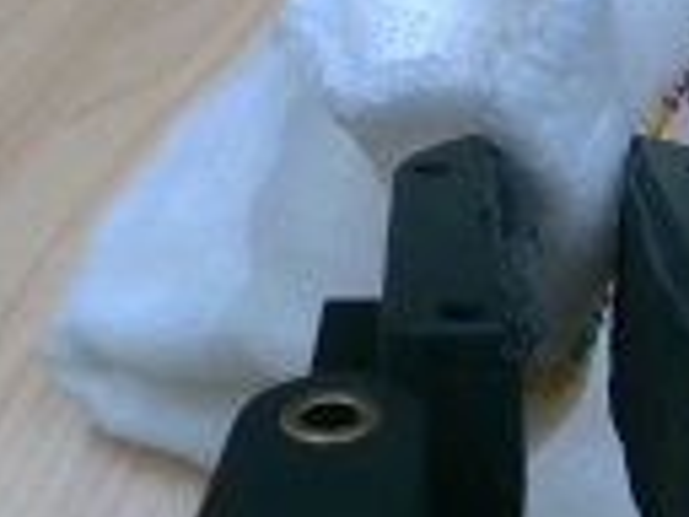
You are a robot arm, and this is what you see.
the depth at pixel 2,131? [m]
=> 0.218 m
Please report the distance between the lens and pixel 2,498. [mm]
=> 178 mm
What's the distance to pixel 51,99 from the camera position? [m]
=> 0.220 m
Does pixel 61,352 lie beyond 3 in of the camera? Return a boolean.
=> true
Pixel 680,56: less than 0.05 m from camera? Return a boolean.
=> false
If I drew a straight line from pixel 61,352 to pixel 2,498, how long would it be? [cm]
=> 2.3 cm
